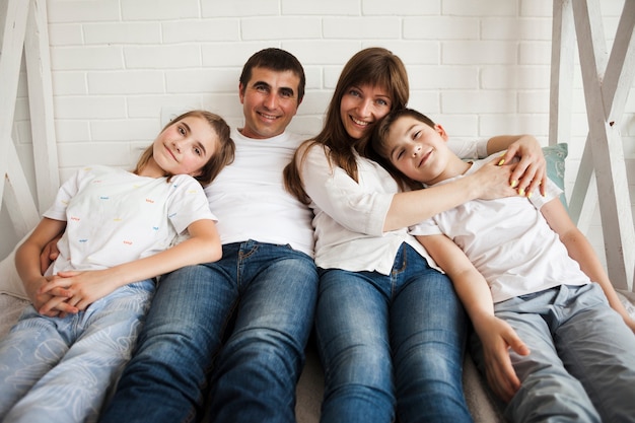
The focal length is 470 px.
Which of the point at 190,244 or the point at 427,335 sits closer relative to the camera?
the point at 427,335

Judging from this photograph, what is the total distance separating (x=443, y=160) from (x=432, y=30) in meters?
0.77

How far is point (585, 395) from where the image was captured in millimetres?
893

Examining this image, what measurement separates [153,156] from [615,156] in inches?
61.8

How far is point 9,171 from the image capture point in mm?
1806

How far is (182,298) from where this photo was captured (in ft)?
3.84

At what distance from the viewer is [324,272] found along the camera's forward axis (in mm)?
1364

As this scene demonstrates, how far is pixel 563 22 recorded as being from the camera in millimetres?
1846

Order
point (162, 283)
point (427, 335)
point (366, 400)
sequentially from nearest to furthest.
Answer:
point (366, 400), point (427, 335), point (162, 283)

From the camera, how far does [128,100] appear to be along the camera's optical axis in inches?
76.8

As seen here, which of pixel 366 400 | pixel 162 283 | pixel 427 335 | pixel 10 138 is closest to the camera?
pixel 366 400

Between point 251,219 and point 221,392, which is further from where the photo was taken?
point 251,219

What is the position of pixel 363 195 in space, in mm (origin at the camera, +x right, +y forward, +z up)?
(129, 1327, 46)

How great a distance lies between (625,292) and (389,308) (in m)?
0.88

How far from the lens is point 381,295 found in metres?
1.28

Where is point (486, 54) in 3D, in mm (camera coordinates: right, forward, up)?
(688, 1930, 641)

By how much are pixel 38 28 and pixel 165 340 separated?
152 cm

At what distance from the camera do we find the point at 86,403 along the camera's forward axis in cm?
91

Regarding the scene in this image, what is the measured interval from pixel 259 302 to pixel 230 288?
0.16m

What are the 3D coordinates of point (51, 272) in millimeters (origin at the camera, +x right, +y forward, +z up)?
(-747, 1328, -171)

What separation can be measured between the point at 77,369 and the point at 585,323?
3.65ft

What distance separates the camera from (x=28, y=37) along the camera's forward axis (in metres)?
1.87

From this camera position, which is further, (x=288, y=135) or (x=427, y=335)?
(x=288, y=135)
